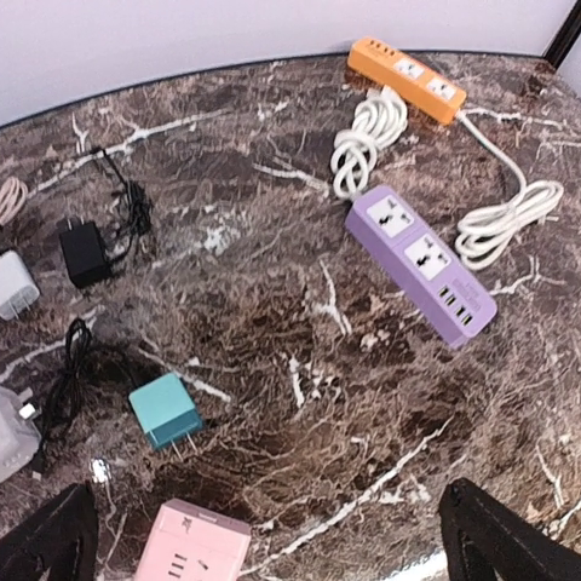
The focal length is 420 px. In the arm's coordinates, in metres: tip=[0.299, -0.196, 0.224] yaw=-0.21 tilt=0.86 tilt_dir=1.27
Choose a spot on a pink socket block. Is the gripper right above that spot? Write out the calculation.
Pink socket block: at (195, 544)
Going straight down, the gripper lands at: (245, 486)
Gap right in the picture ~ -0.032 m
Gap up in the picture ~ -0.036 m
Picture right, in the arm's axes = (cos(yaw), sin(yaw)) = (cos(-0.21), sin(-0.21)) = (0.978, -0.208)
Picture up, in the arm's axes = (-sin(yaw), cos(yaw)) = (0.208, 0.978)
Move = gap right * picture right + gap up * picture up = -0.032 * (0.978, -0.208) + (-0.036) * (0.208, 0.978) = (-0.039, -0.029) m
New position = tip + move = (0.299, -0.196) + (-0.039, -0.029) = (0.260, -0.225) m
Length of the move = sqrt((-0.039)**2 + (-0.029)**2) = 0.049 m
Lined up (within 0.02 m)? 0.049 >= 0.02, so no
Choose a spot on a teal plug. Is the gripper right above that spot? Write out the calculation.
Teal plug: at (166, 410)
Going straight down, the gripper lands at: (245, 486)
Gap right in the picture ~ -0.056 m
Gap up in the picture ~ 0.052 m
Picture right, in the arm's axes = (cos(yaw), sin(yaw)) = (cos(-0.21), sin(-0.21)) = (0.978, -0.208)
Picture up, in the arm's axes = (-sin(yaw), cos(yaw)) = (0.208, 0.978)
Move = gap right * picture right + gap up * picture up = -0.056 * (0.978, -0.208) + 0.052 * (0.208, 0.978) = (-0.044, 0.063) m
New position = tip + move = (0.299, -0.196) + (-0.044, 0.063) = (0.255, -0.133) m
Length of the move = sqrt((-0.044)**2 + 0.063**2) = 0.077 m
Lined up (within 0.02 m)? 0.077 >= 0.02, so no
